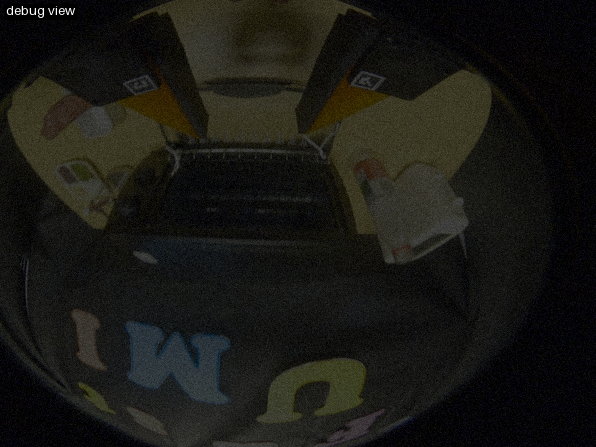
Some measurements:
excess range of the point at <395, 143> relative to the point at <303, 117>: 207 mm
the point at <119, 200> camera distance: 191 mm
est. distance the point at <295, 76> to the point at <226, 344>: 672 mm
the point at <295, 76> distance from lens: 203 mm
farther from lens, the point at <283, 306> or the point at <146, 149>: The point at <283, 306>
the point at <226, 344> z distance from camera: 423 mm
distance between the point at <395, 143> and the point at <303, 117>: 298 mm
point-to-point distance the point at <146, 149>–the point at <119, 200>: 139 mm
